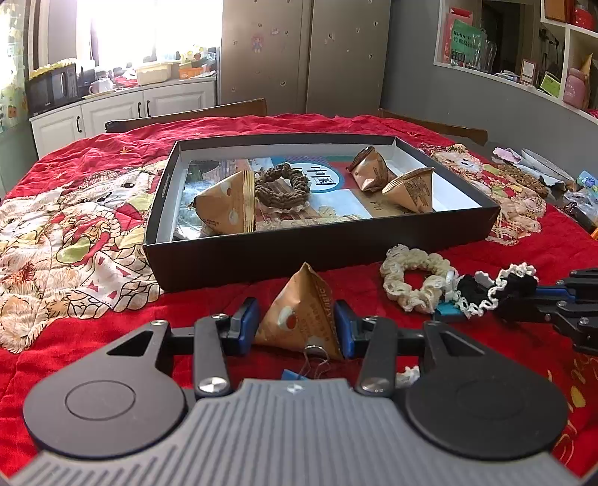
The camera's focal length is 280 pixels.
Quick sanity check: the spot at pixel (239, 441) more than 2cm out from the camera? Answer: Yes.
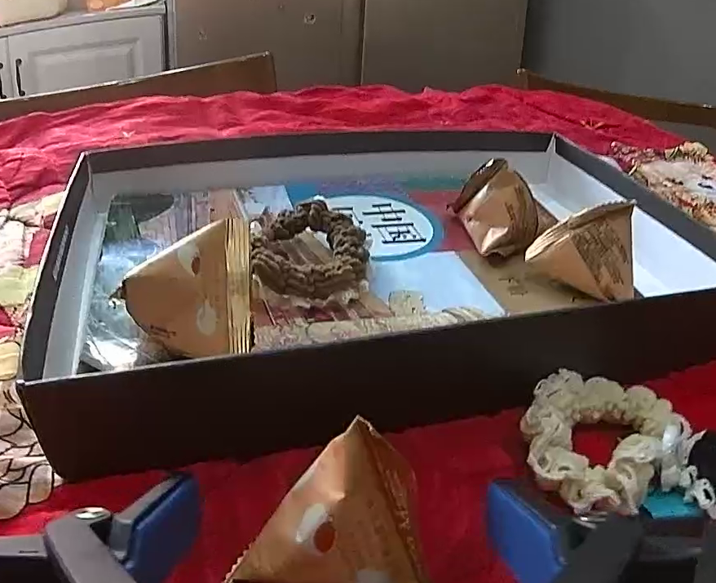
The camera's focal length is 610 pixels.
Quick sanity check: the spot at pixel (377, 574) more than 10cm out from the camera? Answer: Yes.
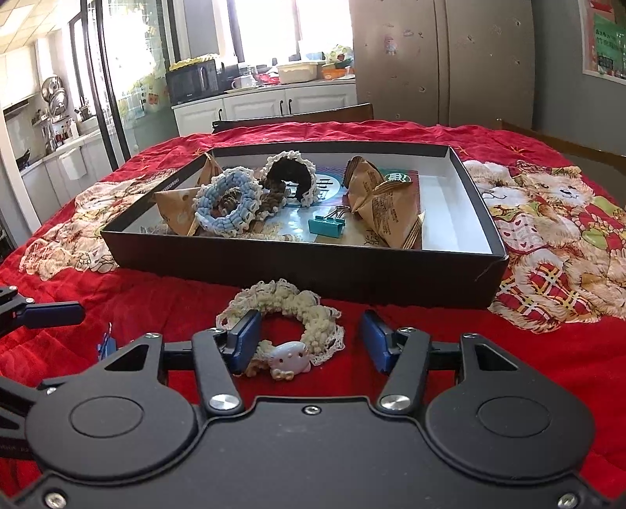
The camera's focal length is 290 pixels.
Quick sanity check: the spot at pixel (251, 17) more than 300cm out from the camera? Answer: No.
